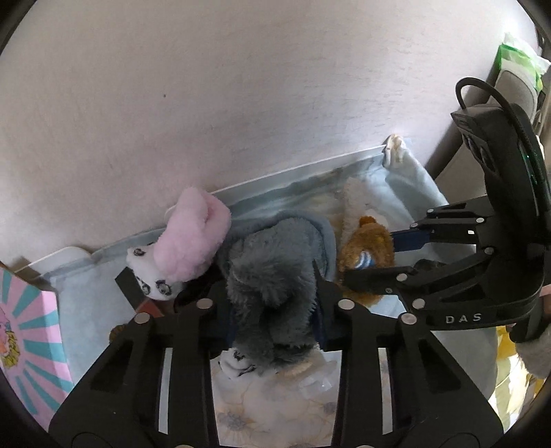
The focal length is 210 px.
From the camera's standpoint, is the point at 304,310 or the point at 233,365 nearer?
the point at 304,310

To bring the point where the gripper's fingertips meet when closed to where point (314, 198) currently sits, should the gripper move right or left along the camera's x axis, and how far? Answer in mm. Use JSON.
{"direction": "right", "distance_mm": 37}

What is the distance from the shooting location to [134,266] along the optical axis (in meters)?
0.132

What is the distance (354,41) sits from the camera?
0.353ft

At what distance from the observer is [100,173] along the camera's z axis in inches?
4.34

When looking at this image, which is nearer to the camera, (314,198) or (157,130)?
(157,130)

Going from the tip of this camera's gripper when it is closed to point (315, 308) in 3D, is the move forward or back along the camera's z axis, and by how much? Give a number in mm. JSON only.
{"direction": "back", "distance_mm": 52}

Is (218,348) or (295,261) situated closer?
(218,348)

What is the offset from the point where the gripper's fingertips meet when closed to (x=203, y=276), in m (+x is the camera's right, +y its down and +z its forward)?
(-0.052, 0.012, 0.009)

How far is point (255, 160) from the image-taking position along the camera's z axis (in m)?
0.167

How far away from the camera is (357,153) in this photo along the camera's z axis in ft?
0.681

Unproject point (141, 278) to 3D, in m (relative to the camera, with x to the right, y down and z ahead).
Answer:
(-0.099, 0.051, 0.127)

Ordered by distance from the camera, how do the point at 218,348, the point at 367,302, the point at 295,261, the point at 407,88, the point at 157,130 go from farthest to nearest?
the point at 407,88
the point at 367,302
the point at 157,130
the point at 295,261
the point at 218,348

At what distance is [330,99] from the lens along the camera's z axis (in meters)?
0.145

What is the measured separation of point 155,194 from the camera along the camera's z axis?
0.148 meters

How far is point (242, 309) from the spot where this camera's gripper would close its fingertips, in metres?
0.052

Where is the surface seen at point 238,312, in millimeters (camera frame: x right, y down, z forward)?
(-16, 43, 81)

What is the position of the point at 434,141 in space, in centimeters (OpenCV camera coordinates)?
(26.1, -11.3, 26.8)

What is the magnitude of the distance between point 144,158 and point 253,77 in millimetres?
89

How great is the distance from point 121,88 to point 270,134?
110 mm

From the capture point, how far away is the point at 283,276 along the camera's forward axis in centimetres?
8.3

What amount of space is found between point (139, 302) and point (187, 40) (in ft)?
0.598

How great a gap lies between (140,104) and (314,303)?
0.138 m

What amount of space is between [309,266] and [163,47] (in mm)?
133

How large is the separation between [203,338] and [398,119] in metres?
0.253

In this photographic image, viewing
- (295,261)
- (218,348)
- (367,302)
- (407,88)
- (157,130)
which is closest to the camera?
(218,348)

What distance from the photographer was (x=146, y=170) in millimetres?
129
